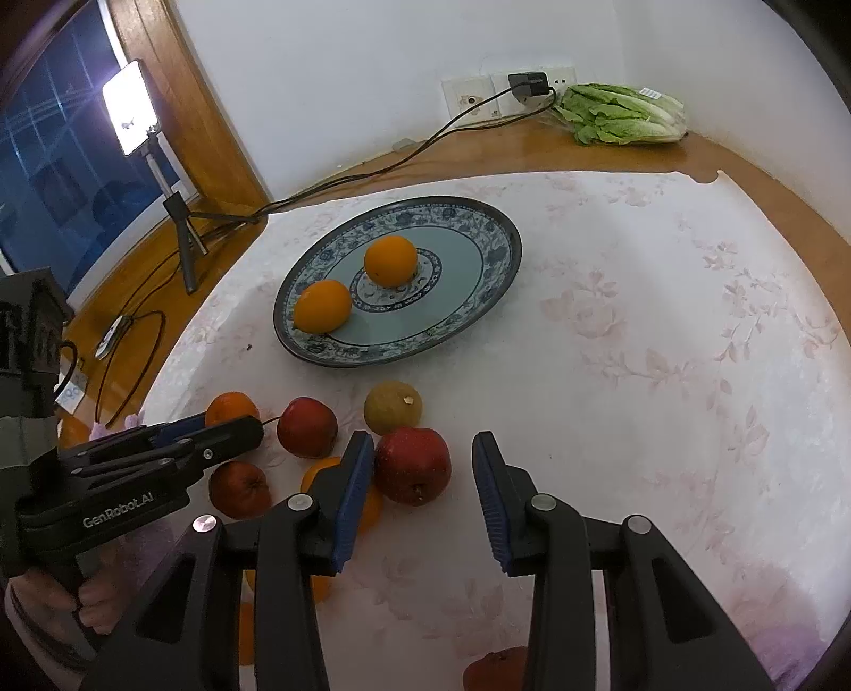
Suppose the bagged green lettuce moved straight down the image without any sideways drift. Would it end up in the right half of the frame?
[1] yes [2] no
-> 1
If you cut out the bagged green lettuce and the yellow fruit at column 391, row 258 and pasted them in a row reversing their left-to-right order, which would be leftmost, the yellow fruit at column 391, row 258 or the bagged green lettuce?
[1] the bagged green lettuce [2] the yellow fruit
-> 1
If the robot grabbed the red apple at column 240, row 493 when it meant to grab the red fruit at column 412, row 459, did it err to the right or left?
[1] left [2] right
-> 1
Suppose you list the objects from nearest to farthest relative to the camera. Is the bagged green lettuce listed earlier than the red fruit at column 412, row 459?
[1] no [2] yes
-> 1
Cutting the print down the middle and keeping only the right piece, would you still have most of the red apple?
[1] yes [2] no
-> 2
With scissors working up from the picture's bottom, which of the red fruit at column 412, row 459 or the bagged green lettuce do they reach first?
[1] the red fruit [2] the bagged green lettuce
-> 1
